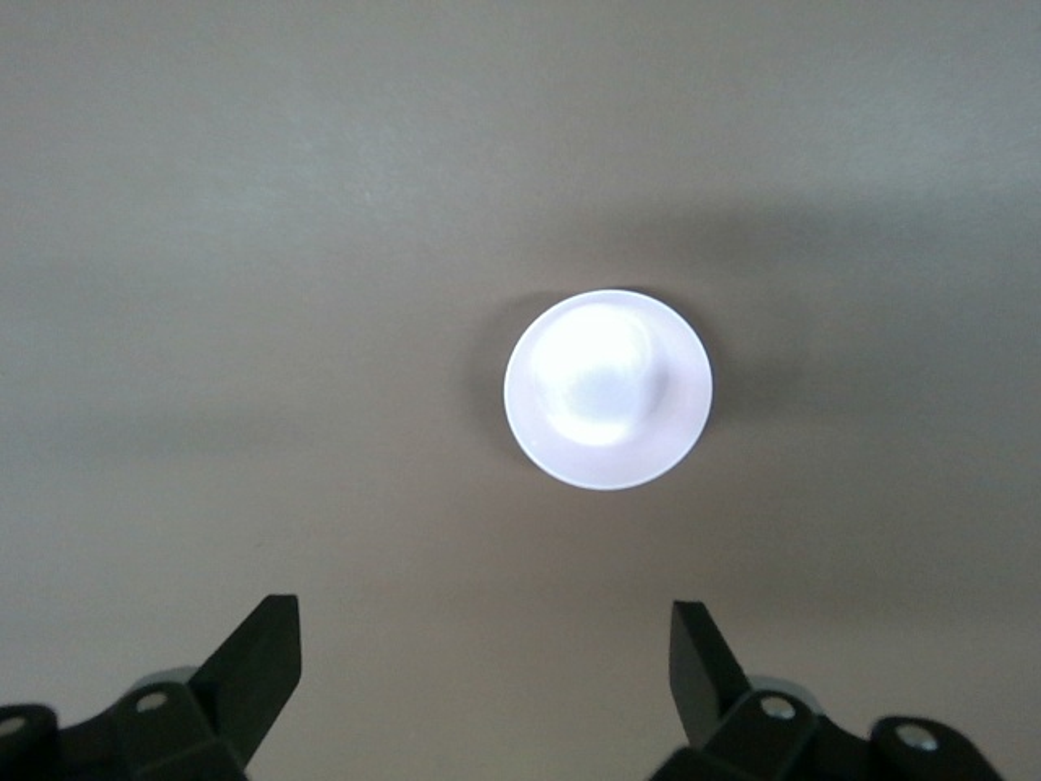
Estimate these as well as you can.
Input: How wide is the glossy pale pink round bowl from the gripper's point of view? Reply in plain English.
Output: The glossy pale pink round bowl is roughly 4.9 inches across.
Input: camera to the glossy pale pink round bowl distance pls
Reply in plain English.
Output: The scene depth at the glossy pale pink round bowl is 15.5 inches.
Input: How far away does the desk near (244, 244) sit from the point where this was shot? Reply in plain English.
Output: The camera's distance to the desk comes out to 15.1 inches.
